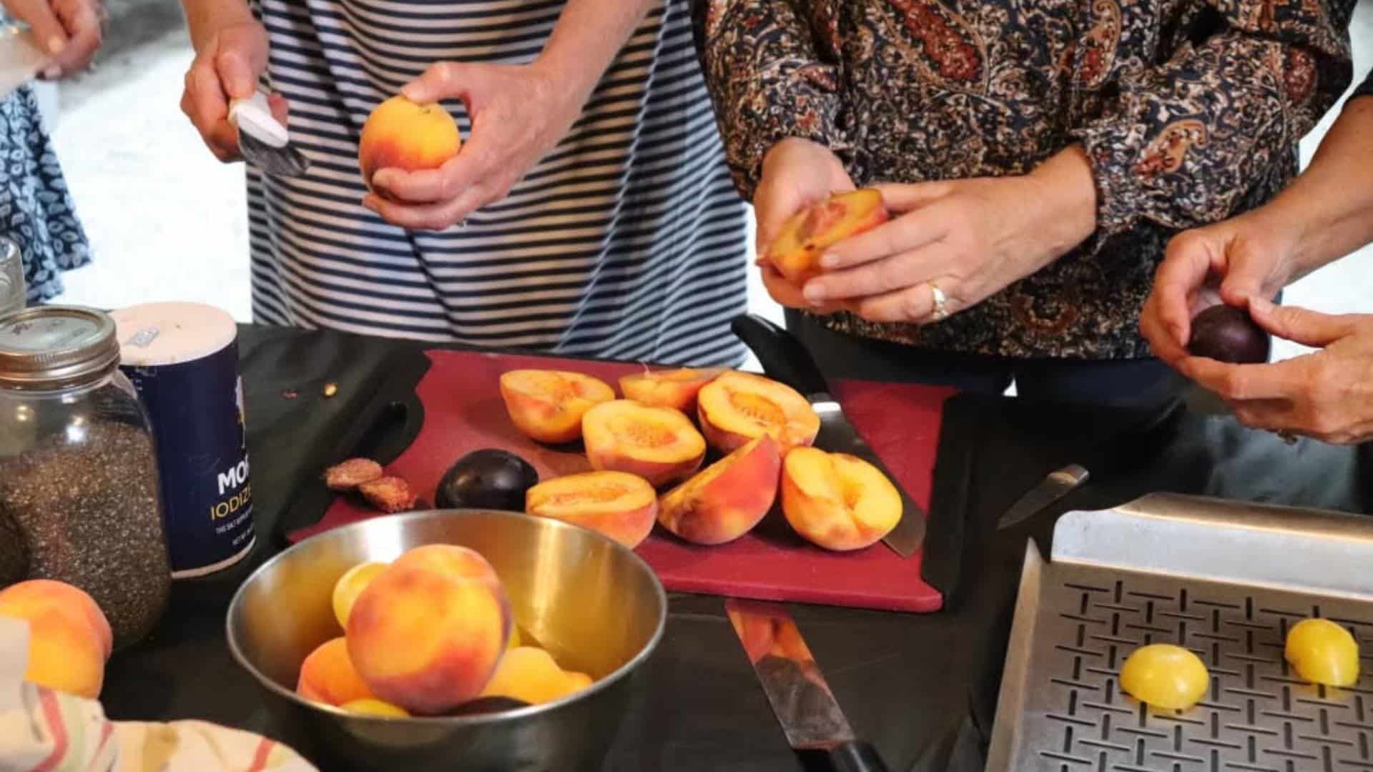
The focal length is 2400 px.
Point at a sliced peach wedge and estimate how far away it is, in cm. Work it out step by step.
Location: (599, 503)
Edge pixels: (526, 493), (656, 512)
Apparent span = √((656 - 526)² + (512 - 493)²) = 131 px
Physical span ≈ 7.7 cm
Distance from the camera = focal length × physical span / apparent span = 2400 × 7.7 / 131 = 141.1 cm
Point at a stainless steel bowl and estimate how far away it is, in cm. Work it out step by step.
Location: (544, 600)
Edge pixels: (231, 650), (659, 633)
Apparent span = √((659 - 231)² + (650 - 633)²) = 428 px
Physical span ≈ 21.9 cm
Distance from the camera = focal length × physical span / apparent span = 2400 × 21.9 / 428 = 122.8 cm
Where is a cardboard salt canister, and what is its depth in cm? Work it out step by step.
Location: (192, 429)
Edge pixels: (171, 302), (220, 569)
Apparent span = √((220 - 171)² + (569 - 302)²) = 271 px
Physical span ≈ 15.2 cm
Distance from the camera = focal length × physical span / apparent span = 2400 × 15.2 / 271 = 134.6 cm
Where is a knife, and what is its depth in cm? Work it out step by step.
Location: (828, 409)
Edge pixels: (749, 314), (922, 542)
Apparent span = √((922 - 749)² + (542 - 314)²) = 286 px
Physical span ≈ 18.9 cm
Distance from the camera = focal length × physical span / apparent span = 2400 × 18.9 / 286 = 158.6 cm
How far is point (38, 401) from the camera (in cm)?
123.9
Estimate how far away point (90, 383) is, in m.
1.237
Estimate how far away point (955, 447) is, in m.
1.533
